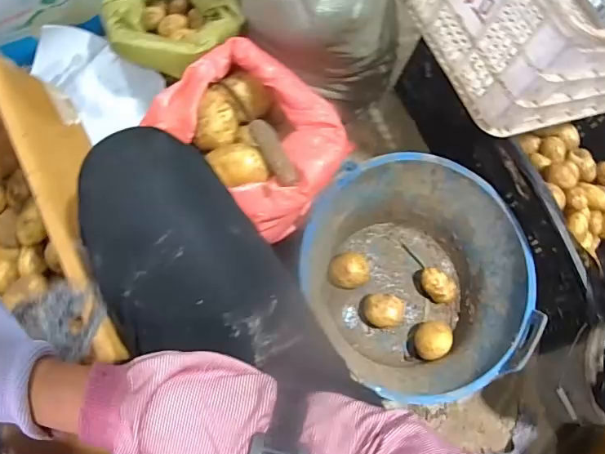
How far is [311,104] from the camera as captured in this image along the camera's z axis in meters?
0.692

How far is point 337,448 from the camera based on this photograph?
273 mm

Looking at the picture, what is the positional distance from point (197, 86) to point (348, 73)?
27.1 centimetres

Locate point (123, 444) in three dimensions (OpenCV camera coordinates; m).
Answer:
(-0.103, 0.122, 0.254)

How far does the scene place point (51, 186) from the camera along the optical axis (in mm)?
497

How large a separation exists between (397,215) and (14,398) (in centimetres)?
74.7

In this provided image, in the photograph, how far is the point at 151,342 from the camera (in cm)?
40.9

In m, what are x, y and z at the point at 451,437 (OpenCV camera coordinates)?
(0.271, 0.373, 0.816)

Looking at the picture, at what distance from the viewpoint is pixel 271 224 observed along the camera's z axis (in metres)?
0.697

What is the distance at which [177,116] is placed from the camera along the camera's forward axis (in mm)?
686

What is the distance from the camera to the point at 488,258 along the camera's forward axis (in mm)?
856

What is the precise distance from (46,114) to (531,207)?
75.0 centimetres

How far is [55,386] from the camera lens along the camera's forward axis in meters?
0.254

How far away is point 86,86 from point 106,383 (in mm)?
744

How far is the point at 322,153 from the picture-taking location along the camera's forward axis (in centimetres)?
67.7

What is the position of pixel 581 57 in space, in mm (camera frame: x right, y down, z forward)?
(368, -236, 568)

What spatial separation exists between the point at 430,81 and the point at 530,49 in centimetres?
34.6
